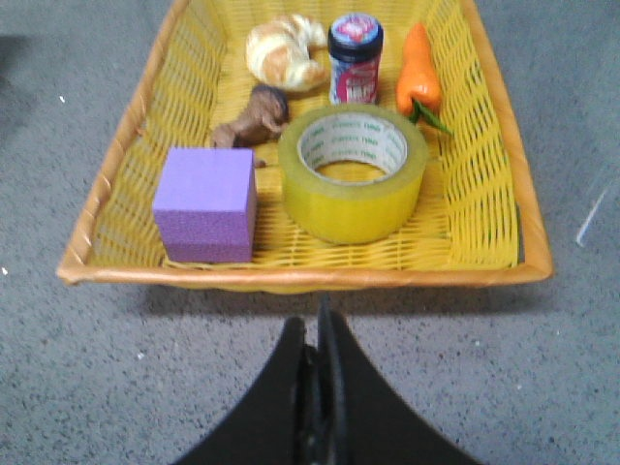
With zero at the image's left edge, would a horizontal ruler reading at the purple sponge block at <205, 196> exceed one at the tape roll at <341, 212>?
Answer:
no
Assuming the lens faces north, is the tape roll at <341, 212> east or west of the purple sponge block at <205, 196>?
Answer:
east
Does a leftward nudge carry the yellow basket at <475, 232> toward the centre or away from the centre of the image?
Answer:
toward the centre
